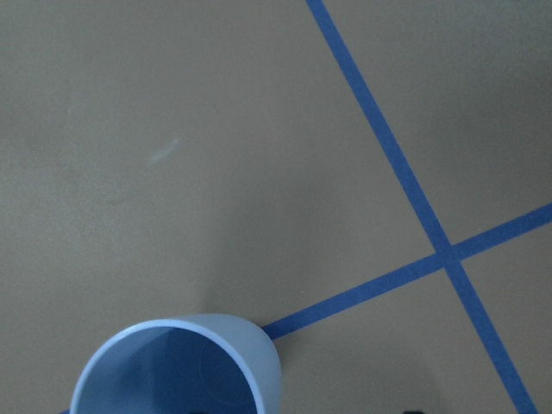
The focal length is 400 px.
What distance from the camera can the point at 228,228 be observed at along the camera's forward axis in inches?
10.55

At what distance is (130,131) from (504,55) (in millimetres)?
256

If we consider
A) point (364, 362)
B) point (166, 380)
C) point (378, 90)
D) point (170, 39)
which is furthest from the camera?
point (170, 39)

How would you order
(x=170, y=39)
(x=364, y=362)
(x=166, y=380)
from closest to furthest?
1. (x=166, y=380)
2. (x=364, y=362)
3. (x=170, y=39)

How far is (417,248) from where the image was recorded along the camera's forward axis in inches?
9.71

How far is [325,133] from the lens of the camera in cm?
26.6

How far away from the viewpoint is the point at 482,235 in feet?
0.792

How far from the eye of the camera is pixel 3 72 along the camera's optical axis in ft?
1.034

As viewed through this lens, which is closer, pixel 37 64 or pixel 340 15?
pixel 340 15

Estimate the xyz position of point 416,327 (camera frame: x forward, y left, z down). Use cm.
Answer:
(24.0, -8.4, 7.1)

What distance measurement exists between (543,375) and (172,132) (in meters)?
0.276

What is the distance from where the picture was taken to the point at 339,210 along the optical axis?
10.14 inches

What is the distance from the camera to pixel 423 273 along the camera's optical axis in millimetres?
244

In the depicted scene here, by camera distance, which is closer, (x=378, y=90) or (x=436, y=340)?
(x=436, y=340)

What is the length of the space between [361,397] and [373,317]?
0.047 m

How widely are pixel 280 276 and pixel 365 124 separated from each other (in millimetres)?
113

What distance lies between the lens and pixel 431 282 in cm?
24.3

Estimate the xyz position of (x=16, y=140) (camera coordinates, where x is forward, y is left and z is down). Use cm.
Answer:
(30.4, 19.8, -5.3)

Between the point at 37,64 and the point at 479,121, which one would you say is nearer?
the point at 479,121

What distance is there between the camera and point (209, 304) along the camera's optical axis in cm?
26.3

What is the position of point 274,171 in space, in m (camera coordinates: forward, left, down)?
(0.268, 0.001, -0.026)

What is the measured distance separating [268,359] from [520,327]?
15.0 cm

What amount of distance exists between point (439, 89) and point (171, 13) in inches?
7.84
